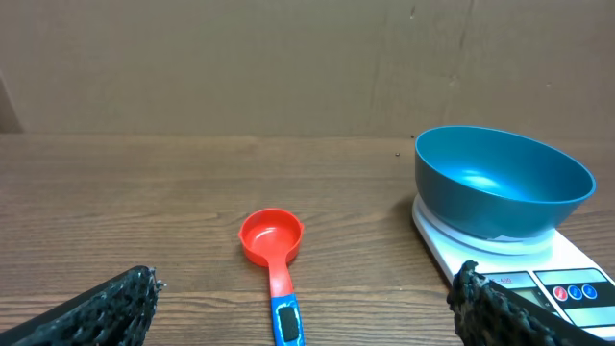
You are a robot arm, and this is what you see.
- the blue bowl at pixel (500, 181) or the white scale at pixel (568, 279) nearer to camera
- That would be the white scale.
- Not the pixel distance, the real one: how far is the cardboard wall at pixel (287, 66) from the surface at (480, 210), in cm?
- My estimate is 40.1 cm.
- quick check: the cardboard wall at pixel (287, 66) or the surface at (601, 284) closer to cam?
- Should be the surface at (601, 284).
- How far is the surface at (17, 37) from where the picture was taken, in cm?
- It's roughly 50.2 cm from the lens.
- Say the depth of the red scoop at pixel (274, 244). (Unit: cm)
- It's about 33.3 cm away.
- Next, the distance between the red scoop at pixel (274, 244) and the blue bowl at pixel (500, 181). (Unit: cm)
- approx 28.6 cm
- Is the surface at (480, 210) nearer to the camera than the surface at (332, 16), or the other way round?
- That's the surface at (480, 210).
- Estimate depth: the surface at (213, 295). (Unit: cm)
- Estimated at 28.8 cm.
